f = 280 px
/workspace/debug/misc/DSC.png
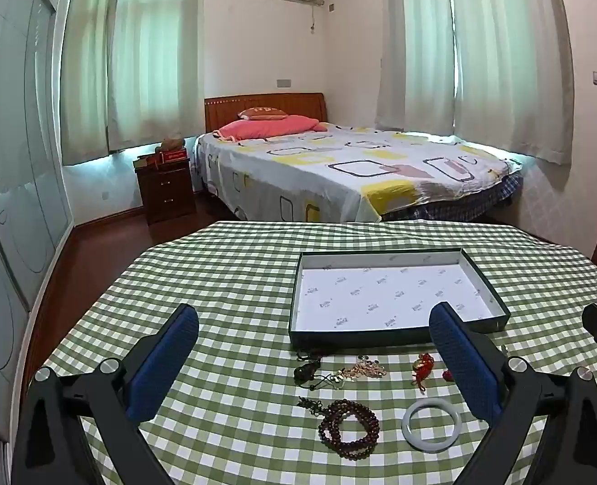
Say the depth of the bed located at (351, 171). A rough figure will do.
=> 0.95 meters
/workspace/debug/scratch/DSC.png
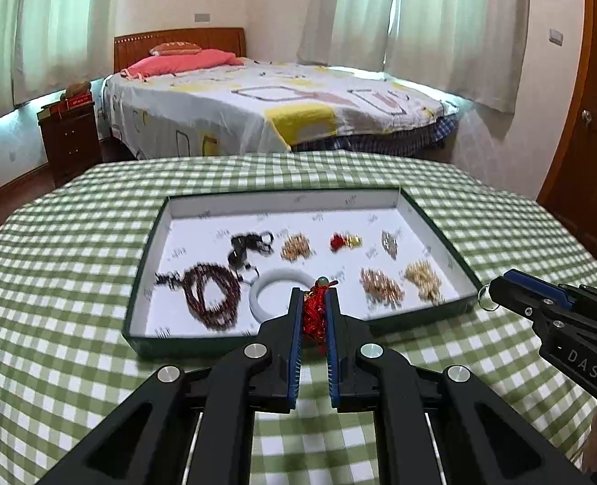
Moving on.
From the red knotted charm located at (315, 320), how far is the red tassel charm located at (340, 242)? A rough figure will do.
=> 0.21 meters
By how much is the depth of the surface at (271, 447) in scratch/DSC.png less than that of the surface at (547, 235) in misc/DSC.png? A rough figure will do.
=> 1.17 meters
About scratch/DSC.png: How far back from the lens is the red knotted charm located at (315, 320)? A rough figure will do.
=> 0.13 meters
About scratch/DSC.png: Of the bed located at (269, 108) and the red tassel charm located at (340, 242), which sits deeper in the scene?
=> the bed
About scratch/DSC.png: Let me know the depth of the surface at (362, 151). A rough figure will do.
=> 0.86 meters
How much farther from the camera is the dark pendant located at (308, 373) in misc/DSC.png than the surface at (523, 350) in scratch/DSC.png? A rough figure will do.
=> 0.11 meters
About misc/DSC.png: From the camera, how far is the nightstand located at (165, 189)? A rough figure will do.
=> 2.08 meters
